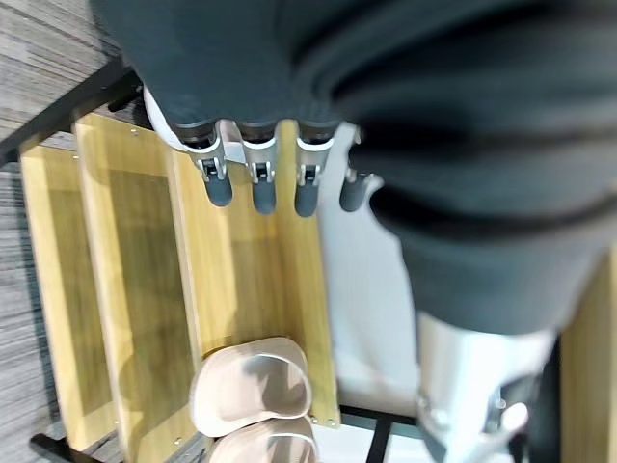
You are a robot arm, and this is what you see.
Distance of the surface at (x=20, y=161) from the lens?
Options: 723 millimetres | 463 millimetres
463 millimetres
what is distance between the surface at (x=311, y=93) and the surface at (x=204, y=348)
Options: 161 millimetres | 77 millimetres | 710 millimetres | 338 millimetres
338 millimetres
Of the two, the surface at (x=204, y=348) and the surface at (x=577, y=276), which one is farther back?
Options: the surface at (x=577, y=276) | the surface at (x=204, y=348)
the surface at (x=204, y=348)
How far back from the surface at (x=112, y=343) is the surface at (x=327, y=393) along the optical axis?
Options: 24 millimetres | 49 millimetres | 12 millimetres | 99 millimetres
99 millimetres
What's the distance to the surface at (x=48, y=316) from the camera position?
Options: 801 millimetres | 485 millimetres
485 millimetres
